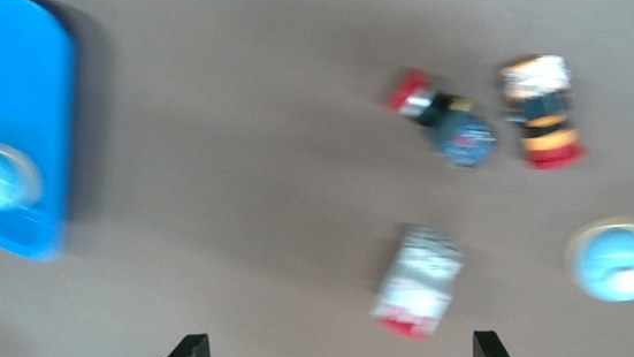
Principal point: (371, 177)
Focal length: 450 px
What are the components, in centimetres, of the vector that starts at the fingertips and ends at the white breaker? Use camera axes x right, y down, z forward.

(4.8, 1.9, 17.4)

